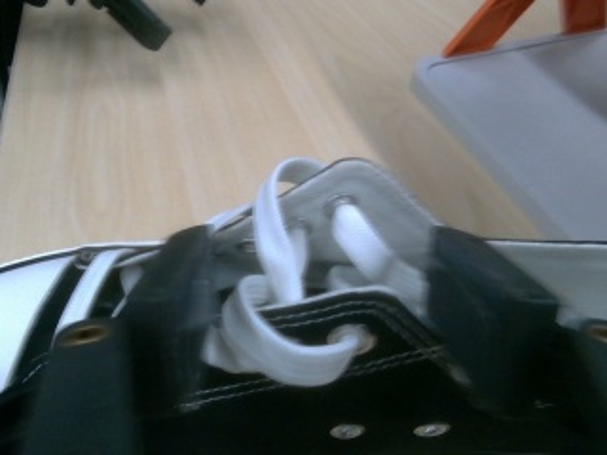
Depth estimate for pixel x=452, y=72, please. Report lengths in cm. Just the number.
29.9

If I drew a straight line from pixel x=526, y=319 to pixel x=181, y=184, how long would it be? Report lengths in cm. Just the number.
20.3

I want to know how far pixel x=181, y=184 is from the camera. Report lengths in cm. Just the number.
23.6

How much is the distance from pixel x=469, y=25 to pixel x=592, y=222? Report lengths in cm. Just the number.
16.5

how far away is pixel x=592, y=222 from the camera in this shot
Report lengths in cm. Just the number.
21.7

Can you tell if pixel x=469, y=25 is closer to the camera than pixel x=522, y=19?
yes

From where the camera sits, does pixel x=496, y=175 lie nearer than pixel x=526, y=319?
no

